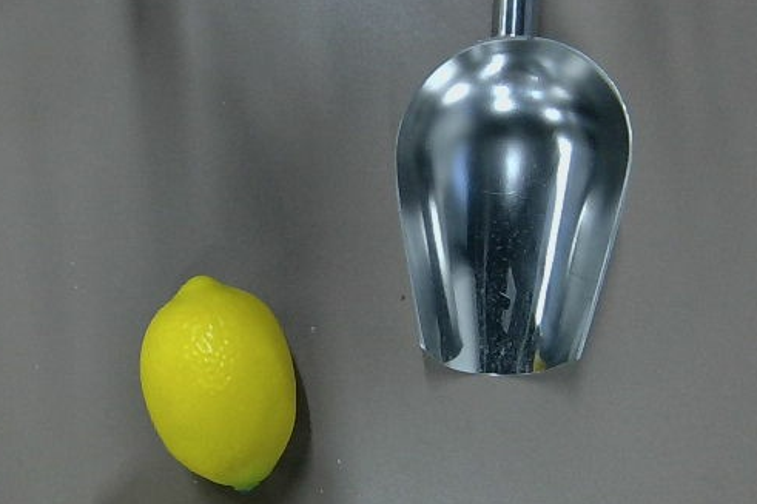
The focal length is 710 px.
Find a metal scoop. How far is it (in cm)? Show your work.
Position in the image: (514, 145)
Opposite edges: (400, 133), (629, 133)
Span in the image = 629 - 400 = 229 px
True span ≈ 9.4 cm
Distance = focal length * true span / span in the image = 710 * 9.4 / 229 = 29.1 cm
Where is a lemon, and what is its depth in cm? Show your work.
Position in the image: (216, 366)
Opposite edges: (180, 459), (260, 300)
Span in the image = sqrt((260 - 180)^2 + (459 - 300)^2) = 178 px
True span ≈ 7.5 cm
Distance = focal length * true span / span in the image = 710 * 7.5 / 178 = 29.9 cm
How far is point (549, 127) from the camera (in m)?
0.29
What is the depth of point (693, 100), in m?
0.33
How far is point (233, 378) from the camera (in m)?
0.29
